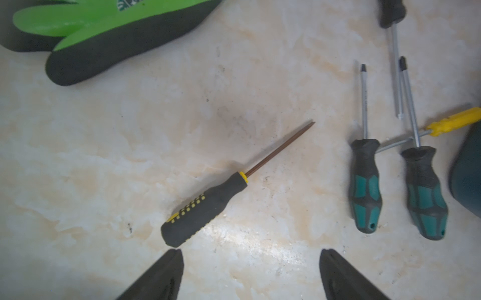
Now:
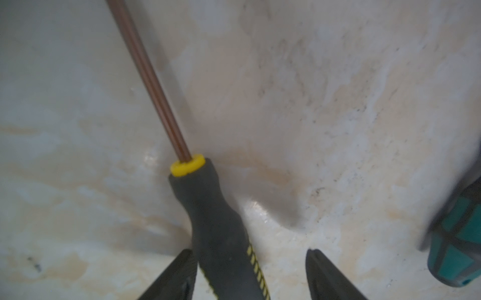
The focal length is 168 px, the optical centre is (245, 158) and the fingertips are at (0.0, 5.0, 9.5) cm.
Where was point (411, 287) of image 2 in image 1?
[366, 255]
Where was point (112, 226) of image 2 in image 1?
[167, 203]
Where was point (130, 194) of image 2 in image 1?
[176, 185]
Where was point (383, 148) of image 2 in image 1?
[294, 153]
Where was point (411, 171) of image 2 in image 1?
[316, 163]
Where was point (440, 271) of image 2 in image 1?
[358, 224]
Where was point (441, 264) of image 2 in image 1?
[357, 219]
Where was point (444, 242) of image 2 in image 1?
[353, 204]
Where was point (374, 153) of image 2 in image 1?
[290, 155]
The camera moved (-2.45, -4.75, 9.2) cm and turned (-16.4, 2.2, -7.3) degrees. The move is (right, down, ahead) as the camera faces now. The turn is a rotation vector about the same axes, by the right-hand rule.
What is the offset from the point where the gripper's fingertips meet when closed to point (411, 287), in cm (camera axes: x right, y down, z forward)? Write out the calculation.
Same point in image 1: (366, 255)
Lens distortion: small
Without the rotation = (366, 255) rotated by (16.4, -2.2, 7.3) degrees = (335, 209)
Disparity in y = 209 - 287 = -78 px
Pixels from centre = 209 - 158 = 51 px
Depth = (focal length * move down - pixels from centre * move ahead) / disparity = (168 * (-4.75) - 51 * 9.2) / (-78) = (-798 - 469.2) / (-78) = -1267.2 / (-78) = 16.2 cm
Right of the camera ≈ 16.1 cm
Down from the camera ≈ 11.6 cm
From the fingertips = (right, down, depth) - fingertips = (16.1, 11.6, 16.2) - (0.0, 5.0, 9.5) = (16.1, 6.6, 6.7) cm
Between the fingers? no
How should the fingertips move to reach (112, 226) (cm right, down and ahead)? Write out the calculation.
Same point in image 1: (167, 203)
Lens distortion: small
Without the rotation = (167, 203) rotated by (16.4, -2.2, 7.3) degrees = (159, 144)
Disparity in y = 144 - 226 = -82 px
Pixels from centre = 144 - 158 = -14 px
Depth = (focal length * move down - pixels from centre * move ahead) / disparity = (168 * (-4.75) - (-14) * 9.2) / (-82) = (-798 - (-128.8)) / (-82) = -669.2 / (-82) = 8.2 cm
Right of the camera ≈ -6.5 cm
Down from the camera ≈ 3.1 cm
From the fingertips = (right, down, depth) - fingertips = (-6.5, 3.1, 8.2) - (0.0, 5.0, 9.5) = (-6.5, -1.9, -1.3) cm
Between the fingers? no
